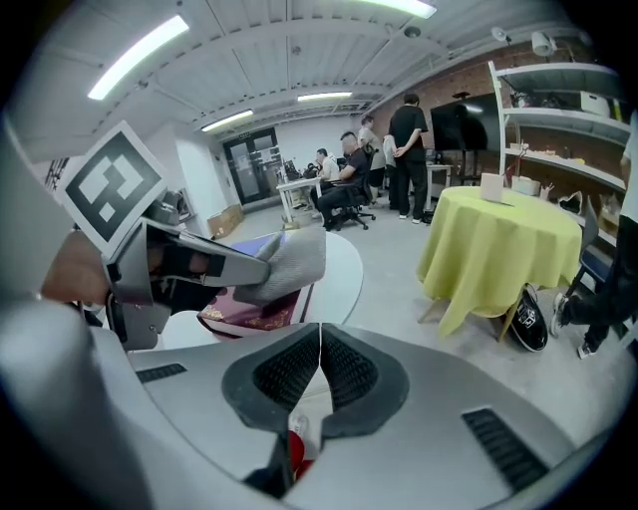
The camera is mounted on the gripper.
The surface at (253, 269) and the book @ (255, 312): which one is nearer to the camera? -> surface at (253, 269)
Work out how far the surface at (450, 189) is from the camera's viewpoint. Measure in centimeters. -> 53
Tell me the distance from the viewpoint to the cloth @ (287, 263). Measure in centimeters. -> 17
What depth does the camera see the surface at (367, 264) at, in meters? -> 1.34
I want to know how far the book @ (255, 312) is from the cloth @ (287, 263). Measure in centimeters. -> 9
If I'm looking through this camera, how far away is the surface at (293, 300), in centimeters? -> 20
